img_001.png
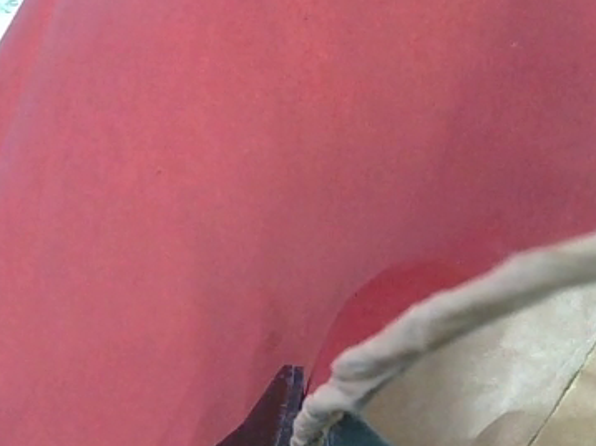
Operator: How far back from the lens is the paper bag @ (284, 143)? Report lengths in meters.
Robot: around 0.205 m
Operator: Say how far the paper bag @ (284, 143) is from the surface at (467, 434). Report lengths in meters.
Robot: around 0.156 m
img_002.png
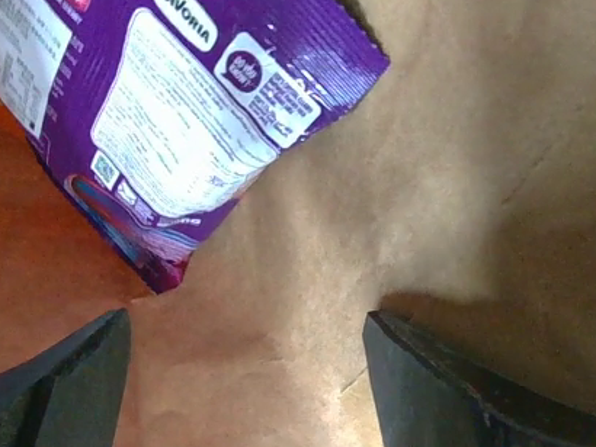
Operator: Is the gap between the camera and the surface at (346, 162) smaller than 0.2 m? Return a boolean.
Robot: true
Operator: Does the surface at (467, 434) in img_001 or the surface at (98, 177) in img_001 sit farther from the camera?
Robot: the surface at (467, 434) in img_001
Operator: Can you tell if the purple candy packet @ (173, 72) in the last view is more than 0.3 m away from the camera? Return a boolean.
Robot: false
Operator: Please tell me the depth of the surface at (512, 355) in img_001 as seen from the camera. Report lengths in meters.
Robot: around 0.273 m
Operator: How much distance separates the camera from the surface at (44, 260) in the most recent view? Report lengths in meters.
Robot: around 0.257 m
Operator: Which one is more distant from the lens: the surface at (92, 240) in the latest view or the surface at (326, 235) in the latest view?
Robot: the surface at (92, 240) in the latest view
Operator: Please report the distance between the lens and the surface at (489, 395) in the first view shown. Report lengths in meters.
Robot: around 0.273 m
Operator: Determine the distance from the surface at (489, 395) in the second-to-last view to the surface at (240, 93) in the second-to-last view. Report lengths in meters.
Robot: around 0.166 m
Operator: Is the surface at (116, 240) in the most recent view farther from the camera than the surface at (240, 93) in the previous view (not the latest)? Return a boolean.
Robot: true
